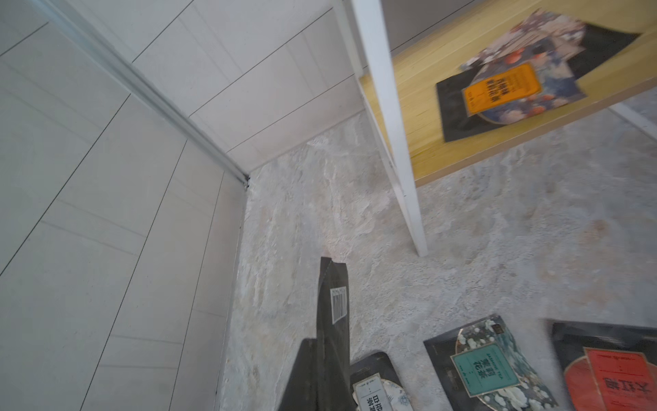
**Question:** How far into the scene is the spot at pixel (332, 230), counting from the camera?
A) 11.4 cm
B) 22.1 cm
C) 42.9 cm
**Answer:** C)

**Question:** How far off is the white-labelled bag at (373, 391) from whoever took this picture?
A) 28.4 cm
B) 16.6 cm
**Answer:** A)

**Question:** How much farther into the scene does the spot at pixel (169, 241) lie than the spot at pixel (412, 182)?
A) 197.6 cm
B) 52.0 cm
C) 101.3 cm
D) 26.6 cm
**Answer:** D)

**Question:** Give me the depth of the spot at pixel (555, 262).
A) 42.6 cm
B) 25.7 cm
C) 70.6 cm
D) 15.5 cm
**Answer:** B)

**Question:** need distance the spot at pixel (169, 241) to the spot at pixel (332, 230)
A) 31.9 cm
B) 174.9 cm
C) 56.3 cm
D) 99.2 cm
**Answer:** A)

